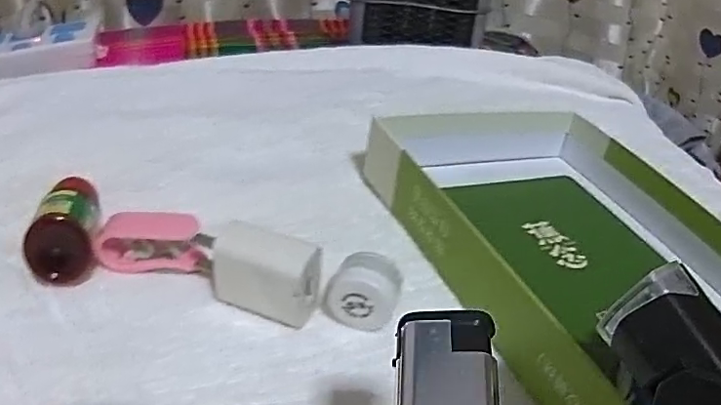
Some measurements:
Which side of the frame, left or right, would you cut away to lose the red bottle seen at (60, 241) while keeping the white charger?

Left

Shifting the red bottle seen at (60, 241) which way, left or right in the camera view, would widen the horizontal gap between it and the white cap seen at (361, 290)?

Left

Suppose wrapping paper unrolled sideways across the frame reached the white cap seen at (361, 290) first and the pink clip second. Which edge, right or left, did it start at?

Right

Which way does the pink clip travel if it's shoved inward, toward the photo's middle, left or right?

Right

